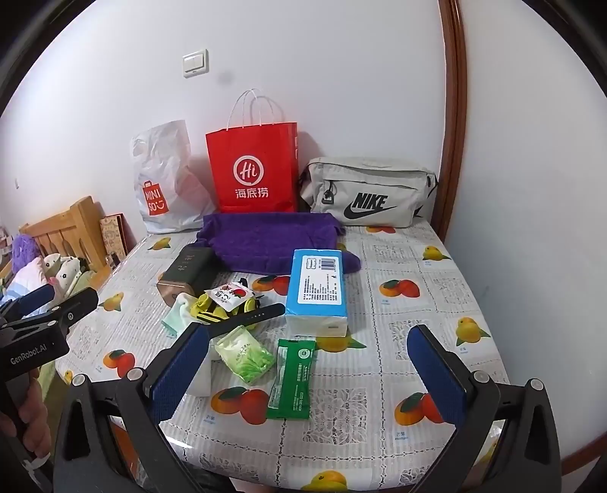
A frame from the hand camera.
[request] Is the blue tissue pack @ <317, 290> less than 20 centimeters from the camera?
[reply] no
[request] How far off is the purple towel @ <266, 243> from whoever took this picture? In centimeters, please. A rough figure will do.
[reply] 57 centimeters or so.
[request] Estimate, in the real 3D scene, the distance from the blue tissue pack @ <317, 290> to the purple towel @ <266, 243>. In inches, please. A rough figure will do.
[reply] 10 inches or so.
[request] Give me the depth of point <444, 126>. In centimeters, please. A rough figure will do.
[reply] That's 58 centimeters.
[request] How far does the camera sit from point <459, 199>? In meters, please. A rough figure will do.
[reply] It's about 0.63 meters away.
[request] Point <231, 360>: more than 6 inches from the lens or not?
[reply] yes
